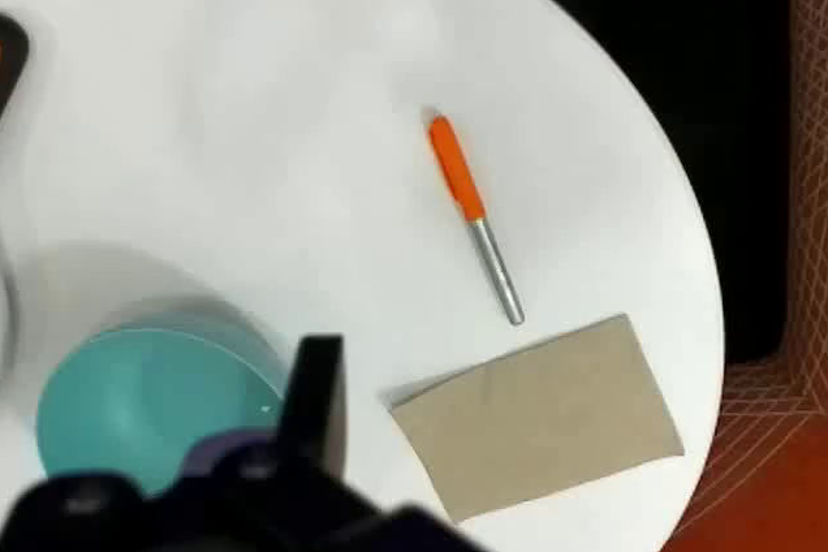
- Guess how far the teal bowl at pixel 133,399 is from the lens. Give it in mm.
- 641 millimetres
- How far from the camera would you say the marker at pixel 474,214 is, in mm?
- 571 millimetres
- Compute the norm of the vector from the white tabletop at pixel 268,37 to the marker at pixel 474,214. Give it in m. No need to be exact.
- 0.16 metres
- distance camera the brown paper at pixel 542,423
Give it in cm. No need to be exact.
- 64 centimetres
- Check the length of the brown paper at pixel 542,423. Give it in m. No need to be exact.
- 0.17 metres
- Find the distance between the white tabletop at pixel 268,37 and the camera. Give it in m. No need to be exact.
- 0.54 metres
